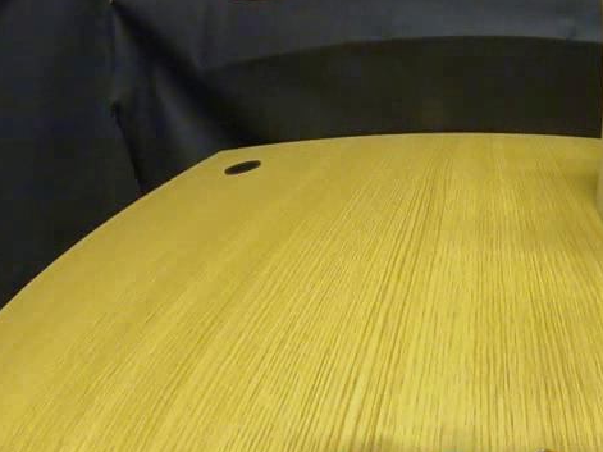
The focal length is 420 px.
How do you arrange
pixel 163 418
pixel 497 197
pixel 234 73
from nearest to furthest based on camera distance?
pixel 163 418
pixel 497 197
pixel 234 73

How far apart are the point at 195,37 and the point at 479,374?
822mm

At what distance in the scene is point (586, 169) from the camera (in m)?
0.360

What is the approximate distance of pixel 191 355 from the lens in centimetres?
22.4

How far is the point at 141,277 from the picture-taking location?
0.332 m

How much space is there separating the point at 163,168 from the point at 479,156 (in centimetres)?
66.6

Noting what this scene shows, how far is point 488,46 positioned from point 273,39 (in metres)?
0.370

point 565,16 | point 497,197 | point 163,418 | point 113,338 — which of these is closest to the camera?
point 163,418

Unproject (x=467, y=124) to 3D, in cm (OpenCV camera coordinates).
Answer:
(26.2, -20.3, 63.4)

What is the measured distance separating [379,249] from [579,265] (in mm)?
137

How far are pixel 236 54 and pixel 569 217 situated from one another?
0.672m

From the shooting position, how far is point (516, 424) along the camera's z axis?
128 millimetres

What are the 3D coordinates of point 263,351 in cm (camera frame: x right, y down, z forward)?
(-2.4, 7.4, 21.2)

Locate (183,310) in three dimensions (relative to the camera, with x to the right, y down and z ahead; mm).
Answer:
(-84, 59, 269)

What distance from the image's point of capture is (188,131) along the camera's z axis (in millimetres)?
814

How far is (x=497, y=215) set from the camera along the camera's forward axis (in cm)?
29.4

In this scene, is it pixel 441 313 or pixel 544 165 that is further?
pixel 544 165

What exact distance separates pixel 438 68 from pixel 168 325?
590mm

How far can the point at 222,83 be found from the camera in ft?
2.462

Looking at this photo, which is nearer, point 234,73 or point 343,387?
point 343,387

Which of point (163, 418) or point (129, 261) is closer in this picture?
point (163, 418)

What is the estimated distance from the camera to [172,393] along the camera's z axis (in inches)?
7.79

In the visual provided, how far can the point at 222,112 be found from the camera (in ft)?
2.555
